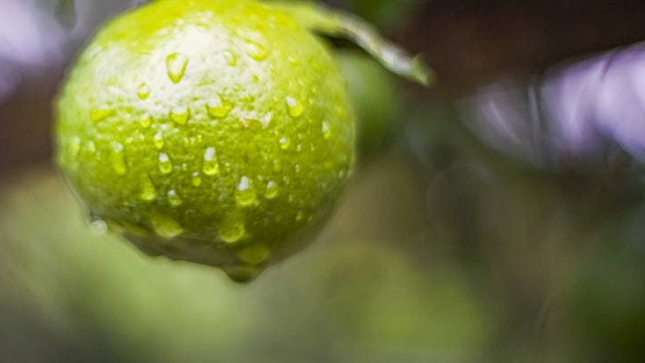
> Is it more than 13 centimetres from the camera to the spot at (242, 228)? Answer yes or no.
yes
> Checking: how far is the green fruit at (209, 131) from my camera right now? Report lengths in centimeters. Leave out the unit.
23.1
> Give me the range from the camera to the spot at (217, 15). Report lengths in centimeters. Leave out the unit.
24.2
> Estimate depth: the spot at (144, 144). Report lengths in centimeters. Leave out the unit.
23.5
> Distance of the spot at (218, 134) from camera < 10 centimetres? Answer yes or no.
no
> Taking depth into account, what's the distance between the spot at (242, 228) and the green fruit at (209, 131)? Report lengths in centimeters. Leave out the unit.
1.8
